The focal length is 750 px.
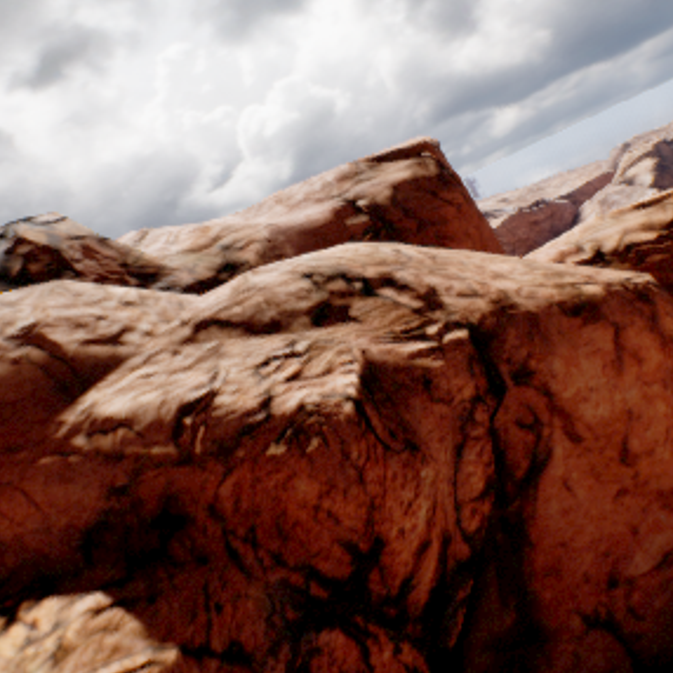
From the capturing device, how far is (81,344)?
17.3 meters

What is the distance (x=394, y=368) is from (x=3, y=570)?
27.0ft

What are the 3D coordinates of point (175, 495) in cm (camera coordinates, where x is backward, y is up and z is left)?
(-1465, -286, 299)

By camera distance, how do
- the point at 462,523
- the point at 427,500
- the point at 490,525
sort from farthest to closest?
the point at 490,525
the point at 462,523
the point at 427,500

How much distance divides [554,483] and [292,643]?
7.69 meters

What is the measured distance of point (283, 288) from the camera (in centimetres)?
1876

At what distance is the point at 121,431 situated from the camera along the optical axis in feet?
50.1

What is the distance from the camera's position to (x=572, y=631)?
18.3 meters

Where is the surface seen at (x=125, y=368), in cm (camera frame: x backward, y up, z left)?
(-1699, -61, 463)

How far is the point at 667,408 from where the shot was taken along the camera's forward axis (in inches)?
802

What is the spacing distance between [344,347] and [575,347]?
655 cm

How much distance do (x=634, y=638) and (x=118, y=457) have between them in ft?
42.2

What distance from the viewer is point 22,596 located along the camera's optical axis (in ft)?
44.8

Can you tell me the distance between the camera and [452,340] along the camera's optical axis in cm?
1743

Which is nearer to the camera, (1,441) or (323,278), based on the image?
(1,441)

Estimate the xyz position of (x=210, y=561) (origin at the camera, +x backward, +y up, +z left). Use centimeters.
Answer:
(-1431, -394, 225)

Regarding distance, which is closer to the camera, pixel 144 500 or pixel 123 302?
pixel 144 500

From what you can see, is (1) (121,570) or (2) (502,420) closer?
(1) (121,570)

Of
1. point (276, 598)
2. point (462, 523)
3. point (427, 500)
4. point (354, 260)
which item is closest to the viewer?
point (276, 598)

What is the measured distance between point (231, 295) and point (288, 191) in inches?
420

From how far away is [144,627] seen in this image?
1308cm

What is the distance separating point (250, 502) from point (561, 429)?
828cm

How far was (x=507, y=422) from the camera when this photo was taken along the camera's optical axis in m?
18.0
